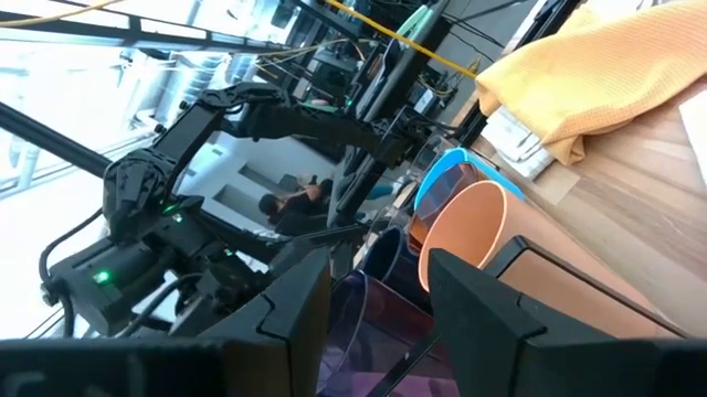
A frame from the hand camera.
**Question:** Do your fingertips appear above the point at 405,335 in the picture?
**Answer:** Yes

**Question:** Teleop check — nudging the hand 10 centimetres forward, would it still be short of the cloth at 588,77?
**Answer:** Yes

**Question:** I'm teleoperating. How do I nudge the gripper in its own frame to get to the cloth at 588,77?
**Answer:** Right: 0.272 metres, up: 0.045 metres, forward: 0.348 metres

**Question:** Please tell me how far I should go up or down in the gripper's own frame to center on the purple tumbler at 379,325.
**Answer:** Down: 0.090 metres

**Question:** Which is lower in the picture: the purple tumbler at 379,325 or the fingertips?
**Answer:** The purple tumbler at 379,325

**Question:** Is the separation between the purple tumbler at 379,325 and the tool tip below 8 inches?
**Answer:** Yes

